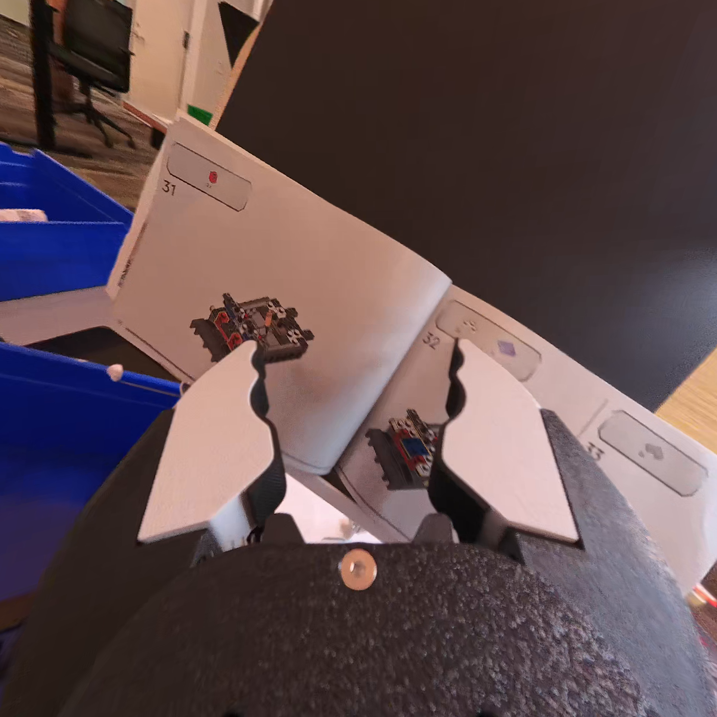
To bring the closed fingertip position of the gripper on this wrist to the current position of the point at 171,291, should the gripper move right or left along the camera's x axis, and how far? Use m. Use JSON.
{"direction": "left", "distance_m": 0.112}

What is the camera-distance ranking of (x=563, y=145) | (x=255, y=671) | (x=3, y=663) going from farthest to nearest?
(x=3, y=663)
(x=563, y=145)
(x=255, y=671)

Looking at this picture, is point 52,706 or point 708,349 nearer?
point 52,706

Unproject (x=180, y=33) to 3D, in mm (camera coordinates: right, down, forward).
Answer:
(-2081, -3813, 3525)

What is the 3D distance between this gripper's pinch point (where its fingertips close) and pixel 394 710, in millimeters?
119

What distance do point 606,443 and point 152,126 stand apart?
2121 millimetres

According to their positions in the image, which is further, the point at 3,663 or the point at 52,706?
the point at 3,663

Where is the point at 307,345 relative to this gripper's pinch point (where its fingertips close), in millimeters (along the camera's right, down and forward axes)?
(-26, 2, 12)

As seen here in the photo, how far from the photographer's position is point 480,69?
14.6 cm

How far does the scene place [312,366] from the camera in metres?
0.16

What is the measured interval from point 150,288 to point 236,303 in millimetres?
66

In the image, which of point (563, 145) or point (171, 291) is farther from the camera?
point (171, 291)

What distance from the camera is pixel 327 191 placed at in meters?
0.16

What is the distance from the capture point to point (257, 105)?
0.17m

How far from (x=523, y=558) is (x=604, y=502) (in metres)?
0.02

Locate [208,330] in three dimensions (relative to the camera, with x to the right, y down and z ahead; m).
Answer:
(-0.088, -0.016, 0.175)

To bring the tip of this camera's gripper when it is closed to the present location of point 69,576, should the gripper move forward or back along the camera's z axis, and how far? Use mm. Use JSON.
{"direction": "back", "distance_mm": 92}

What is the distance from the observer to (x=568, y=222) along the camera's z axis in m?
0.15

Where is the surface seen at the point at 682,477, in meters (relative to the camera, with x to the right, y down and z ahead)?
(0.157, 0.058, 0.146)

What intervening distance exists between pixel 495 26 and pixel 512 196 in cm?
7.9

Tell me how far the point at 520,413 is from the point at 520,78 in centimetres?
16.3

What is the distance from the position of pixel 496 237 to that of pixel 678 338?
102 millimetres

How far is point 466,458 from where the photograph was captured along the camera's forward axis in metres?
0.07

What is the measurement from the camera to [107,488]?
0.07 meters

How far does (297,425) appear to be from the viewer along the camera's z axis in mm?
164

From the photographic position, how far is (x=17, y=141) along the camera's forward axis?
213.3 cm

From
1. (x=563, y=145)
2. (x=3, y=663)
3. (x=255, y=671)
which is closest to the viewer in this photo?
(x=255, y=671)
